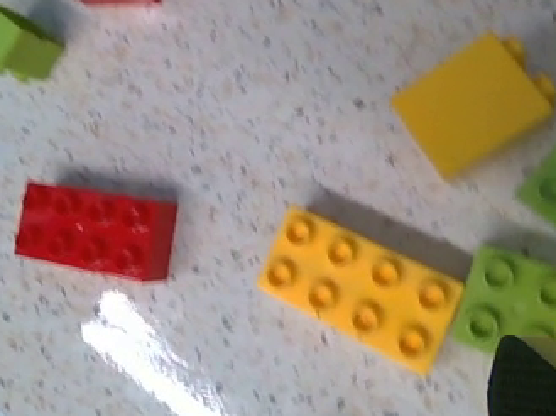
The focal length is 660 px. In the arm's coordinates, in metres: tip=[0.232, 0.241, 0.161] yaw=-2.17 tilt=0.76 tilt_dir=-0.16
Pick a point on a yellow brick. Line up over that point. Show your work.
Yellow brick: at (362, 288)
Going straight down, the gripper lands at: (393, 313)
Gap right in the picture ≈ -0.009 m
Gap up in the picture ≈ 0.008 m
Picture right, in the arm's axes = (cos(yaw), sin(yaw)) = (cos(-2.17), sin(-2.17)) = (-0.564, -0.826)
Picture up, in the arm's axes = (-sin(yaw), cos(yaw)) = (0.826, -0.564)
Move = gap right · picture right + gap up · picture up = -0.009 · (-0.564, -0.826) + 0.008 · (0.826, -0.564) = (0.012, 0.003) m
Goal = tip + move = (0.232, 0.241) + (0.012, 0.003) = (0.244, 0.244) m
Distance to move = √(0.012² + 0.003²) = 0.012 m
Already lined up (within 0.02 m)? 0.012 < 0.02, so yes
